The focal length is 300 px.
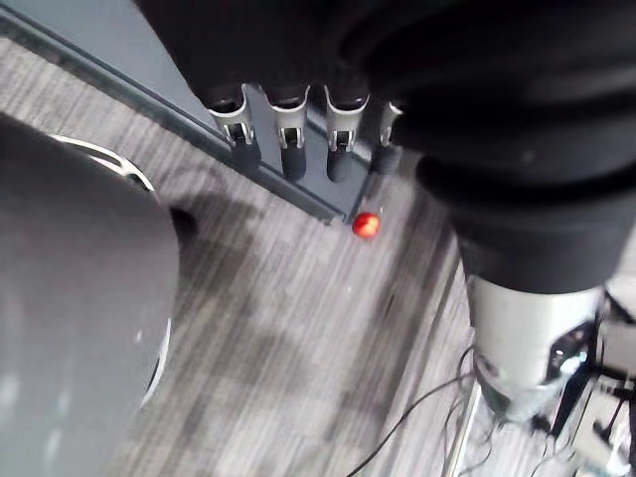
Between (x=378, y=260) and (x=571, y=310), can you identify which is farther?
(x=378, y=260)

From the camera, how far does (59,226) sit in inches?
3.42

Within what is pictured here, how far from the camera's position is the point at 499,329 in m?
0.085

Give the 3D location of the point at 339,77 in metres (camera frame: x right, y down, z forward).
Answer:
(0.003, -0.044, 0.077)

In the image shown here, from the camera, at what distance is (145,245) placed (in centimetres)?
12.1

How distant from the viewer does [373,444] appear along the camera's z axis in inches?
30.79

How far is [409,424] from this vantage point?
83.5 centimetres

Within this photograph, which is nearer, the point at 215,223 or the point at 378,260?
the point at 215,223

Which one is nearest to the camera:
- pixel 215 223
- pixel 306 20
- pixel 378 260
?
pixel 306 20

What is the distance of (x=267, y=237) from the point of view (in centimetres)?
63.5

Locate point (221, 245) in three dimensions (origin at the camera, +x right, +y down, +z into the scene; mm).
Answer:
(-210, -3, 597)

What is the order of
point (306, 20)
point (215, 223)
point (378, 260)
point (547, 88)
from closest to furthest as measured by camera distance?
point (547, 88) → point (306, 20) → point (215, 223) → point (378, 260)

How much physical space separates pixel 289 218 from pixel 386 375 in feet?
1.578

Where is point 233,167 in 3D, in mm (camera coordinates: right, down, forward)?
(-183, -156, 587)

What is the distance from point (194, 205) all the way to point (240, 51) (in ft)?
1.784

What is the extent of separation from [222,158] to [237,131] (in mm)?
467

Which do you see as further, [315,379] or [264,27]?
[315,379]

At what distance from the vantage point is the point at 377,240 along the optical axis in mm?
758

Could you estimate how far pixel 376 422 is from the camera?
782mm

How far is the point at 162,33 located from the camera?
72mm

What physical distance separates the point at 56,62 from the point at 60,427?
0.605 metres

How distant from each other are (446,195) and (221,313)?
1.983 ft

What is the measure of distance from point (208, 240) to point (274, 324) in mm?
224
